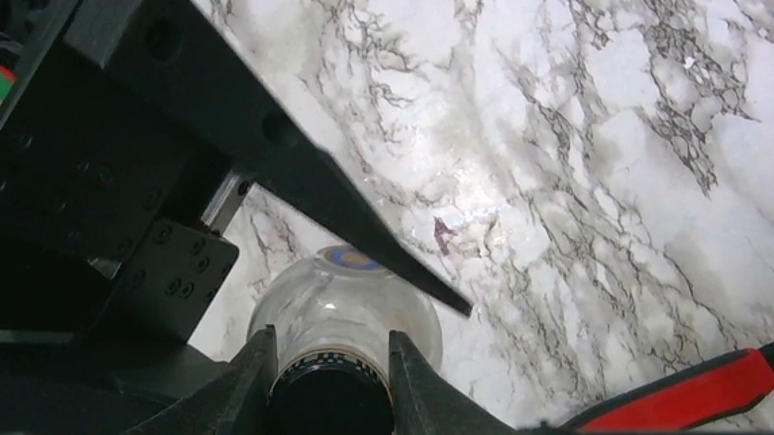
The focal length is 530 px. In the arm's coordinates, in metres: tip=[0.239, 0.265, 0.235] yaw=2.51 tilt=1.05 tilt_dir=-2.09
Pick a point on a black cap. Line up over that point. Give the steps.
Black cap: at (328, 422)
Where the gripper would land: (338, 343)
Error right in the picture ~ 0.006 m
Error up in the picture ~ -0.018 m
Picture right, in the arm's axes = (cos(yaw), sin(yaw)) = (cos(2.51), sin(2.51)) = (-0.807, 0.590)
Picture up, in the arm's axes = (-sin(yaw), cos(yaw)) = (-0.590, -0.807)
Move = error right * picture right + error up * picture up = 0.006 * (-0.807, 0.590) + (-0.018) * (-0.590, -0.807) = (0.006, 0.018) m
New position = tip + move = (0.239, 0.265) + (0.006, 0.018) = (0.245, 0.283) m
Distance to move = sqrt(0.006**2 + 0.018**2) = 0.019 m
Lined up already (within 0.02 m)? 0.019 < 0.02, so yes
